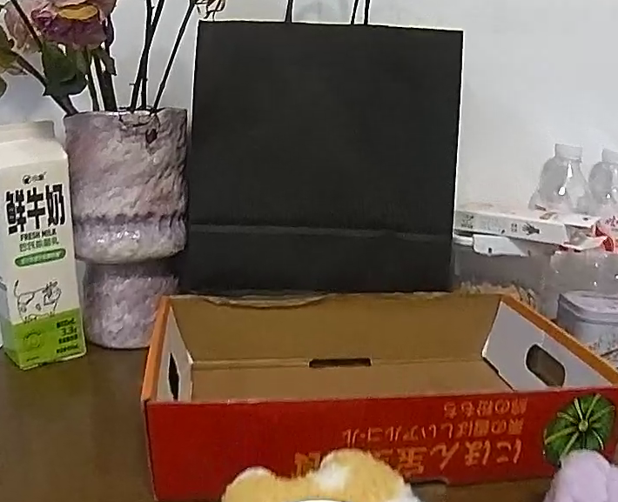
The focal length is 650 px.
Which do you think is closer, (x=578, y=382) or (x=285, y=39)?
(x=578, y=382)

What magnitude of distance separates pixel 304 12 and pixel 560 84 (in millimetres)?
302

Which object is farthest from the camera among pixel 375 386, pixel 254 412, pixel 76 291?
pixel 76 291

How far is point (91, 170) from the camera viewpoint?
1.945ft

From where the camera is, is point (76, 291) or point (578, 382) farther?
point (76, 291)

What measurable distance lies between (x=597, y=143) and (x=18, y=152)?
0.63 meters

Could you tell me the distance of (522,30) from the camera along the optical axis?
0.70 meters

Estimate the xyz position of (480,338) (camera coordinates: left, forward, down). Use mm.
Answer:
(-170, 626, 84)

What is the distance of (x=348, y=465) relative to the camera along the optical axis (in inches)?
12.58

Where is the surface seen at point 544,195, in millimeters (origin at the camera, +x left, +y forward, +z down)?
(-270, 721, -72)

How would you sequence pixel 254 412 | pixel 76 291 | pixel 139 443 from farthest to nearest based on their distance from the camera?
pixel 76 291
pixel 139 443
pixel 254 412

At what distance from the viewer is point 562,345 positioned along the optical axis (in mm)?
501

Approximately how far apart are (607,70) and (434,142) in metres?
0.29

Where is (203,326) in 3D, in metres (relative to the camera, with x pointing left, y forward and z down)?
(0.096, 0.583, 0.067)

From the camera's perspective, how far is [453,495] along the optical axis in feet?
1.27

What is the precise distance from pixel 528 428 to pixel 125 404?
322mm

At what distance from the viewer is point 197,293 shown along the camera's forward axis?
0.63 m

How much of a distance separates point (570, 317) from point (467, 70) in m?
0.30

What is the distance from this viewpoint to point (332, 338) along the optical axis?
603 millimetres

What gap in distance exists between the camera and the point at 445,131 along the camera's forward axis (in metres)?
0.60

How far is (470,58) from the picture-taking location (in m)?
0.70

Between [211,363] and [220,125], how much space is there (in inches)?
8.77
